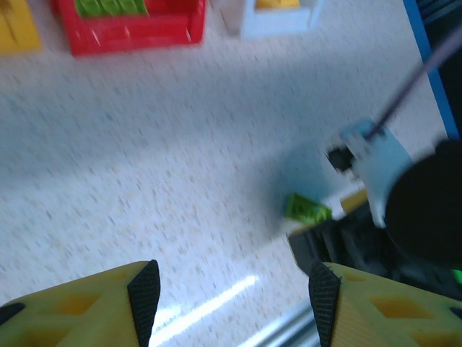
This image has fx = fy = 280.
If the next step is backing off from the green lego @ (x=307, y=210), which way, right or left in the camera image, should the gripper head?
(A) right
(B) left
(B) left
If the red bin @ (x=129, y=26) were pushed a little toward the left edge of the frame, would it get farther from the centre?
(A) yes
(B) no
(A) yes
